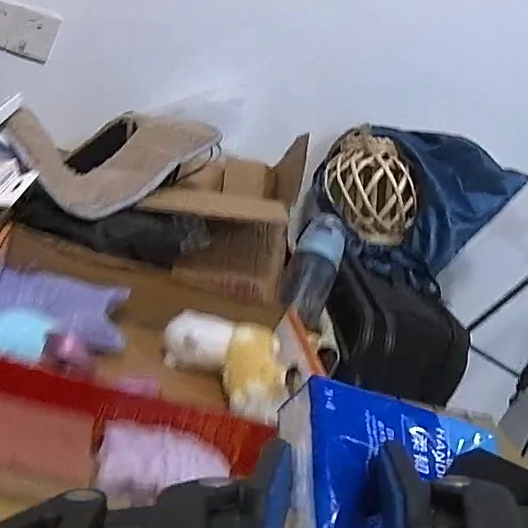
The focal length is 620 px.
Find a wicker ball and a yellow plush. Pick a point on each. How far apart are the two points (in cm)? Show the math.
Wicker ball: at (371, 193), depth ≈ 110.5 cm
Yellow plush: at (252, 362), depth ≈ 59.3 cm
Difference across the image ≈ 29.6 cm
Depth difference = 110.5 − 59.3 = 51.2 cm
Total distance = √(difference across the image² + depth difference²) = √(29.6² + 51.2²) = 59.1 cm
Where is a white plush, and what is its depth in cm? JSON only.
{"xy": [198, 337], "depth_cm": 60.1}
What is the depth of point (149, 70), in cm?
105.0
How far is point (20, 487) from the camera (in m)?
0.360
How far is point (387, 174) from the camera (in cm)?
110.1
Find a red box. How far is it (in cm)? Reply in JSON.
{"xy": [13, 370], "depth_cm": 39.5}
